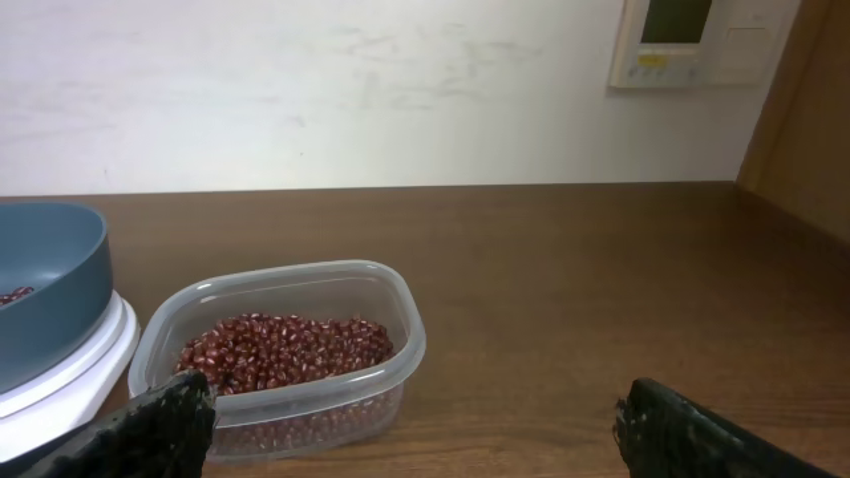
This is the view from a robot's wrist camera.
> How far forward of the tool tip is the scale at <45, 406>, along the tool axis? A rough figure will do. Reply in plain English.
Something like 5 inches.
> Is the scale at <45, 406> leftward or rightward of the gripper? Reply in plain English.
Left, judging by the image.
> How far ahead along the tool axis is the bowl at <55, 243> from the TCP? A rough figure will do. Reply in plain English.
The bowl at <55, 243> is 9 inches ahead.
> Work out how far left or right the bowl at <55, 243> is from the claw. A rough figure will do. Reply in plain English.
Approximately 11 inches left.
